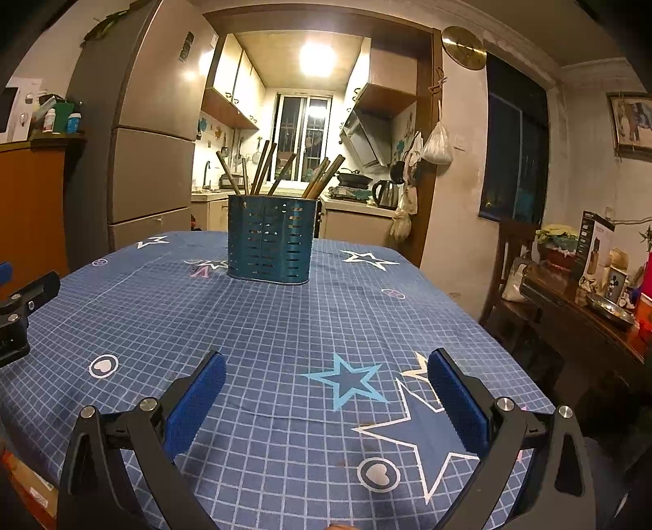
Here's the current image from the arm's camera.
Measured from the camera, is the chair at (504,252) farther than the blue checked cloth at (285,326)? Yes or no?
yes

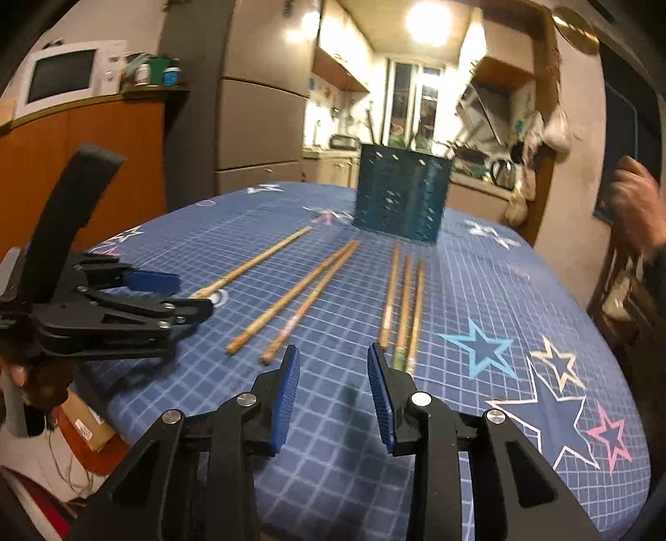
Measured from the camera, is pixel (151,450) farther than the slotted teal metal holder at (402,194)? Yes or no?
no

